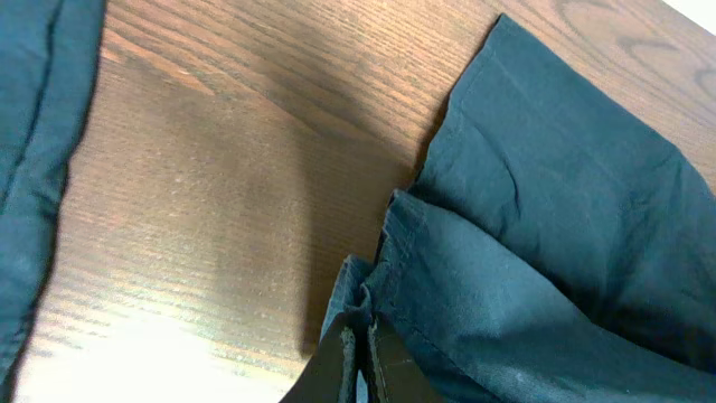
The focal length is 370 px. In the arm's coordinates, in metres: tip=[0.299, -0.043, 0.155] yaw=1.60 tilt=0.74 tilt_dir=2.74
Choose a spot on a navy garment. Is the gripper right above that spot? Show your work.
Navy garment: pixel (50, 28)
Spot straight below the gripper: (271, 297)
Error right in the image ≈ -0.142 m
Error up in the image ≈ 0.158 m
Image right, in the arm's axes = (cos(yaw), sin(yaw)) = (cos(1.60), sin(1.60)) = (-0.029, 1.000)
Image up, in the arm's axes = (-sin(yaw), cos(yaw)) = (-1.000, -0.029)
Move = error right × image right + error up × image up = -0.142 × (-0.029, 1.000) + 0.158 × (-1.000, -0.029) = (-0.154, -0.147) m
Target = tip + move = (0.299, -0.043) + (-0.154, -0.147) = (0.145, -0.190) m
Length of the move = √((-0.154)² + (-0.147)²) = 0.213 m
Lined up (within 0.02 m)? 0.213 ≥ 0.02, so no
